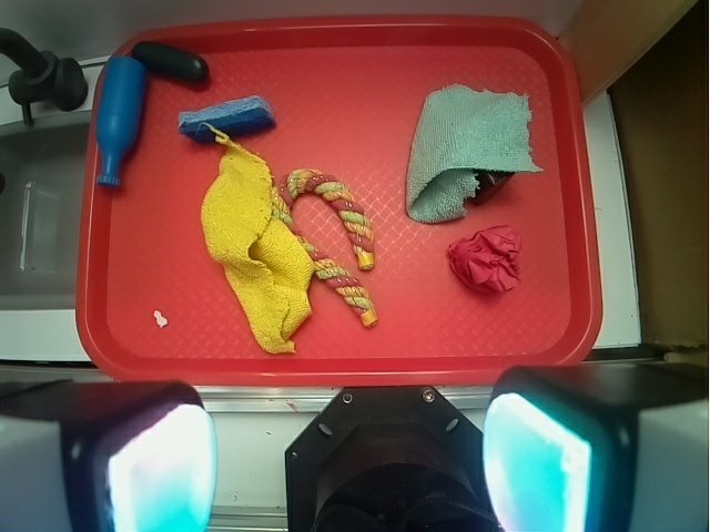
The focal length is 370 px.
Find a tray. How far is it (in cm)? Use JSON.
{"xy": [346, 83], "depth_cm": 32.3}
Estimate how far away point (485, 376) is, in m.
0.280
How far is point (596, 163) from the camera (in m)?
0.316
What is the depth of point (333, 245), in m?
0.309
